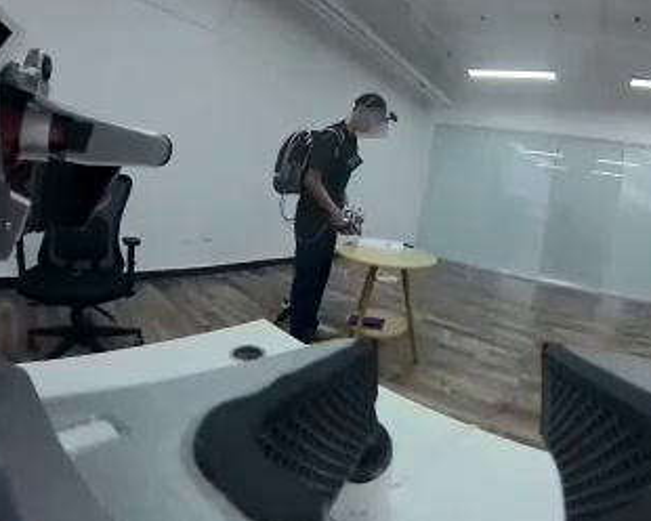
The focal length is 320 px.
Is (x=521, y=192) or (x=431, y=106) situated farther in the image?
(x=431, y=106)

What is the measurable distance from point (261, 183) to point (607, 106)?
433.2 centimetres

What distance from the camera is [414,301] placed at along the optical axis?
2.818 meters

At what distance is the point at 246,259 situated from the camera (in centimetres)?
325.5

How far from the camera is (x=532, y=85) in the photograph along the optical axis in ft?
10.899

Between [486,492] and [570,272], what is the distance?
13.828 feet

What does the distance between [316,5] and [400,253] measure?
2355 mm

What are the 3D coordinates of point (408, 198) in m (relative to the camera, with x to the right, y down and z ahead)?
(1.216, -0.927, 4.681)

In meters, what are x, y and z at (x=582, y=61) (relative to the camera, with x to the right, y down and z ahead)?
(3.135, -2.566, 2.645)

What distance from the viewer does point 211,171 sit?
107.76 inches

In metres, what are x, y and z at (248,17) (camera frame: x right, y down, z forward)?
(-0.811, -1.961, 2.380)

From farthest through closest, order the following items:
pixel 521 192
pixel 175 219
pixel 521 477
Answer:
pixel 521 192 > pixel 175 219 > pixel 521 477

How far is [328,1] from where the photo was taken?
228.3 centimetres

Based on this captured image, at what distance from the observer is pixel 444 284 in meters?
3.359

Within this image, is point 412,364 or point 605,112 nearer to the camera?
point 412,364

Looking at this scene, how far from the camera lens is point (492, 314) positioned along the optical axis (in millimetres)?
2580

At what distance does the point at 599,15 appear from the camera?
185.0cm

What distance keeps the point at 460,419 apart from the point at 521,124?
12.953ft

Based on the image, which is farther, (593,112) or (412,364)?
(593,112)

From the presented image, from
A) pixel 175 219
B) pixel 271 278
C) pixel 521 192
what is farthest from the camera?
pixel 521 192

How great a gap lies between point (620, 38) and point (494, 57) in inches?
71.30

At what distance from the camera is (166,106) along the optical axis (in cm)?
230.4

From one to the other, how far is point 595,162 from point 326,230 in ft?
12.144
